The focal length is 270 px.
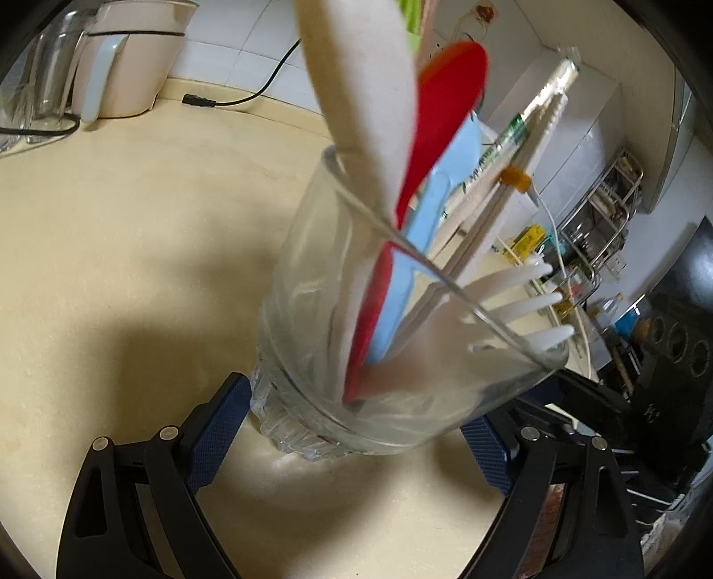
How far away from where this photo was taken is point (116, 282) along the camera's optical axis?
0.113 m

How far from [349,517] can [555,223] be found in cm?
98.4

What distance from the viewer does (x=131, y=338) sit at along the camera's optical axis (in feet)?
0.335

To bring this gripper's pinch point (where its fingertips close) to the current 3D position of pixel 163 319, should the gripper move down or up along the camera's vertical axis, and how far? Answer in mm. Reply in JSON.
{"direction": "up", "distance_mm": 25}

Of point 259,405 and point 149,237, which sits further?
point 149,237

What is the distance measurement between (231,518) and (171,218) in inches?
7.58

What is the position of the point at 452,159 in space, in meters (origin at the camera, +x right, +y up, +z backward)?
(0.033, 0.046, -0.076)

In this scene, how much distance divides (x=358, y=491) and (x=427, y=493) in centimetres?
4.5

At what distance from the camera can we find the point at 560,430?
0.083m

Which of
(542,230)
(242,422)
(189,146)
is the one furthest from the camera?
(542,230)

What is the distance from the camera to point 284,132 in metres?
0.417

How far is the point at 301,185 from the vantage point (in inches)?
11.83

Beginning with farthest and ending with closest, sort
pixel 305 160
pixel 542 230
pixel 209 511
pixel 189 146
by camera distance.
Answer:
1. pixel 542 230
2. pixel 305 160
3. pixel 189 146
4. pixel 209 511

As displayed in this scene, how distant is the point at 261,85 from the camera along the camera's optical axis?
1.254ft

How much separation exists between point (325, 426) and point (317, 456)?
0.039m

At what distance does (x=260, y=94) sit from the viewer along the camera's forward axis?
1.196 feet

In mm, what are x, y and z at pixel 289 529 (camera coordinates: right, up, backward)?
(-25, -95, -83)

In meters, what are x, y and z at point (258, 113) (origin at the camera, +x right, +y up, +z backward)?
(-0.178, 0.366, -0.421)

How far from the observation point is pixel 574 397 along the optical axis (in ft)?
0.405

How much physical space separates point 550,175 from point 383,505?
0.735m

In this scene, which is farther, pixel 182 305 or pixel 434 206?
pixel 182 305

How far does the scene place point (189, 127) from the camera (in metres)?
0.275

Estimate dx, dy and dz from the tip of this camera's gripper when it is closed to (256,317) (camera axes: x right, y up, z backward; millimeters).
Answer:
(-54, 25, -22)

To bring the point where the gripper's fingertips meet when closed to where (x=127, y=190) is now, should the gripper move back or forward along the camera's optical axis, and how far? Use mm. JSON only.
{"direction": "forward", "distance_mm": 26}

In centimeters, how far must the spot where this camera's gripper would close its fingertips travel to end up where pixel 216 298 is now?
8.7

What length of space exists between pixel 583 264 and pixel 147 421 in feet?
3.353
